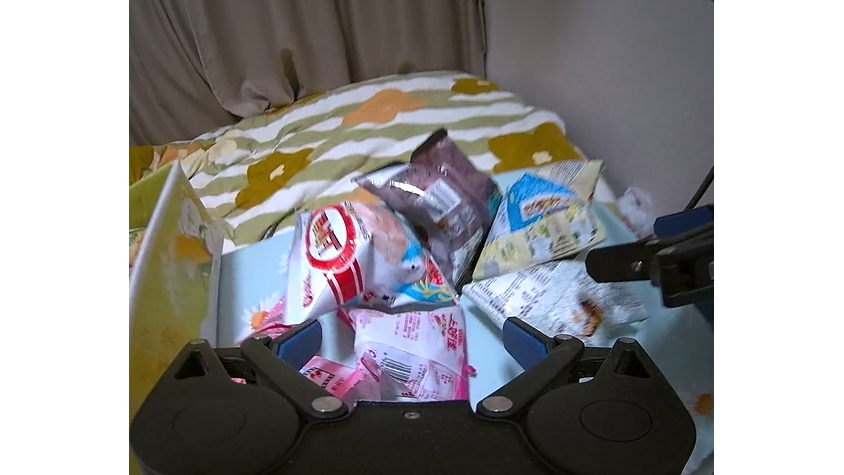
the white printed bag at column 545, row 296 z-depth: 17.2 cm
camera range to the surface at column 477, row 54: 117.7 cm
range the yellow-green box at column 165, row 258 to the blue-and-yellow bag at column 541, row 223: 28.0 cm
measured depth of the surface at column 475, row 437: 4.8 cm
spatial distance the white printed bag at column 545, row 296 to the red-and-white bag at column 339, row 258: 13.2 cm
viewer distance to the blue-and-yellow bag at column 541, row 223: 18.7 cm
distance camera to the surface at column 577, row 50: 68.5 cm
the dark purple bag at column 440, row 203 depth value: 21.1 cm
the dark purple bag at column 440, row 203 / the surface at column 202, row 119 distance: 141.6 cm
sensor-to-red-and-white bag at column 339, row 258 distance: 16.9 cm
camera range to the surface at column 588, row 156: 84.5 cm
